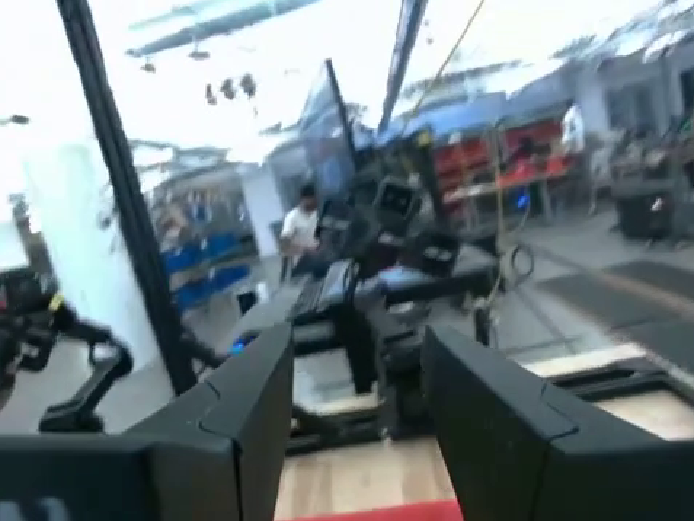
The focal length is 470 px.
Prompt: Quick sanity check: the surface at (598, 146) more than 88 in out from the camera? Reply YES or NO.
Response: YES

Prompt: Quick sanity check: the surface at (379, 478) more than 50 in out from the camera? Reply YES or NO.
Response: NO

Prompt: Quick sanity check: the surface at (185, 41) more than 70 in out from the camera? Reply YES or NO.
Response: YES

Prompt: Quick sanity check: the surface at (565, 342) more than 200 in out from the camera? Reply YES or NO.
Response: NO

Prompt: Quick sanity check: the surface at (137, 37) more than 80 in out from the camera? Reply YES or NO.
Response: YES

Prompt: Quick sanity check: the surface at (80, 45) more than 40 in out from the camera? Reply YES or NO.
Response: NO

